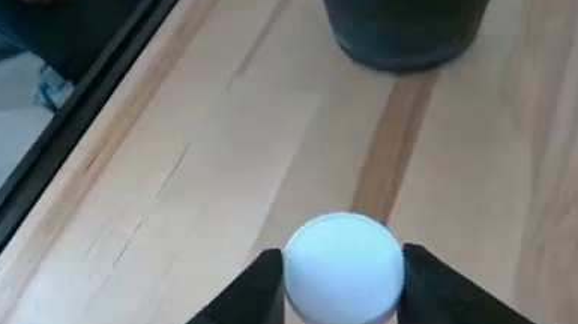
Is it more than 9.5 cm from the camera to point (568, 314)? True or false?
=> true
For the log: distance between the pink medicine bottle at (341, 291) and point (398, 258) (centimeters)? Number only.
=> 1.4
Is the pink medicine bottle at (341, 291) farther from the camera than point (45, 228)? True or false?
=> false
